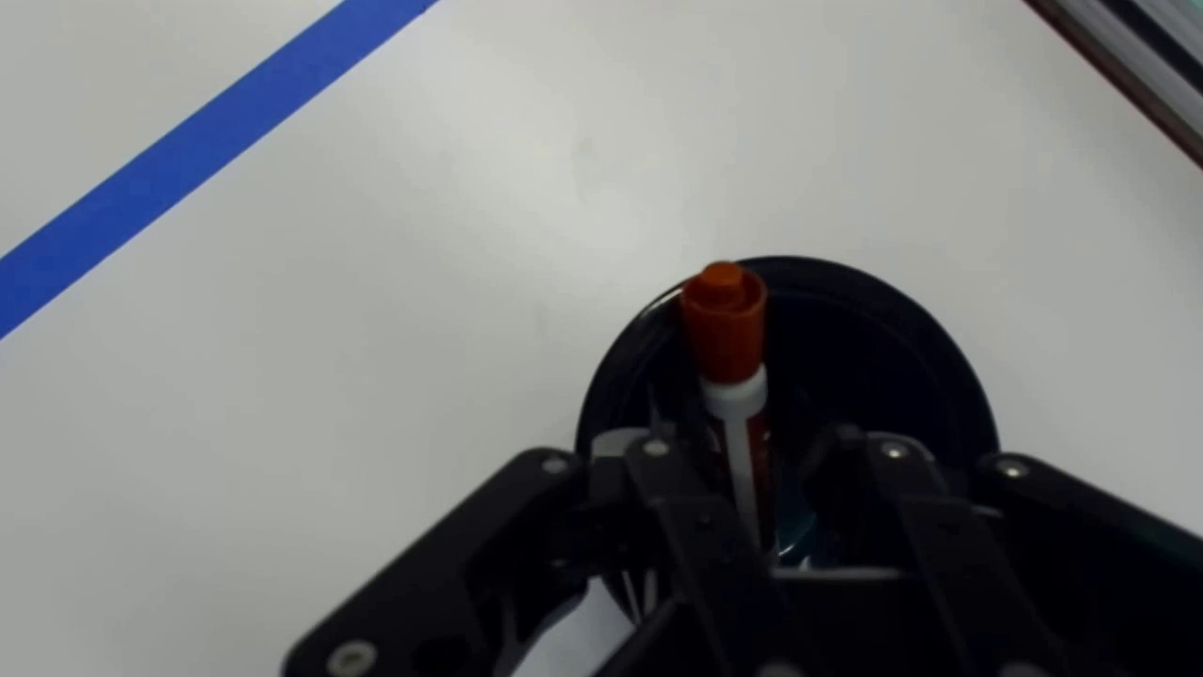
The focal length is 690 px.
<question>To stop the orange cap located at (725,294) from being pushed sideways into the blue tape, which side of the orange cap located at (725,294) should a stopper go on, left or right, as the camera sees it?</question>
<answer>left</answer>
<question>In a horizontally flipped copy of this photo, which side would the blue tape be on compared with the orange cap located at (725,294), right or left?</question>
<answer>right</answer>
<question>Is it true that the blue tape is closer to the camera than the orange cap located at (725,294)?</question>
<answer>no</answer>
